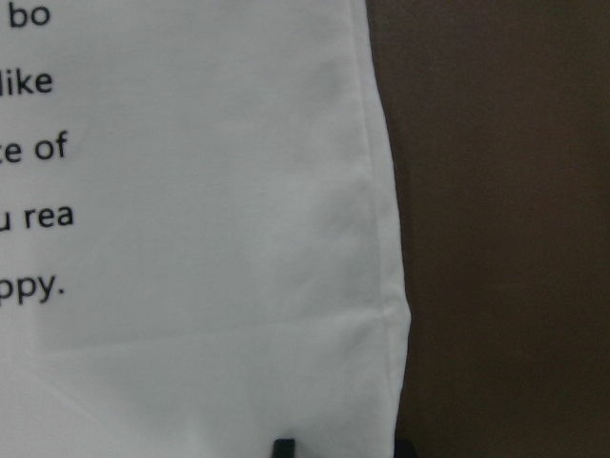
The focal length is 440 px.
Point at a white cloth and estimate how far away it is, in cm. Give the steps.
Position in the image: (230, 315)
Edge pixels: (10, 229), (398, 229)
Size in the image = 398 - 10 = 388 px
Actual size ≈ 12.6 cm
Distance = focal length * actual size / size in the image = 440 * 12.6 / 388 = 14.3 cm
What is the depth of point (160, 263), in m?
0.143
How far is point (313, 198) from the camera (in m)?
0.144
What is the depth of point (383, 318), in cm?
14.3
